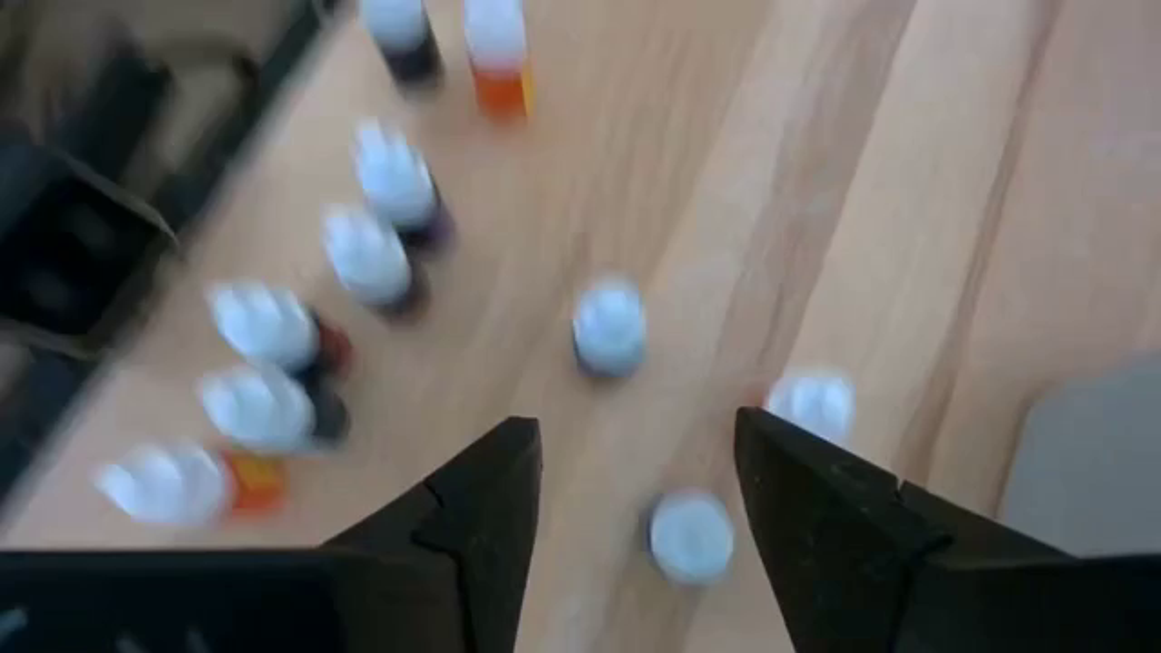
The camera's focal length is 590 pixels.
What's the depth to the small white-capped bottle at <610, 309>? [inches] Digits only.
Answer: 5.2
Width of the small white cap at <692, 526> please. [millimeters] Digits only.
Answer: 18
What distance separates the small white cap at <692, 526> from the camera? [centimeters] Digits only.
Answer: 12.4
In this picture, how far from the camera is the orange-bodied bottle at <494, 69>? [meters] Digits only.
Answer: 0.174
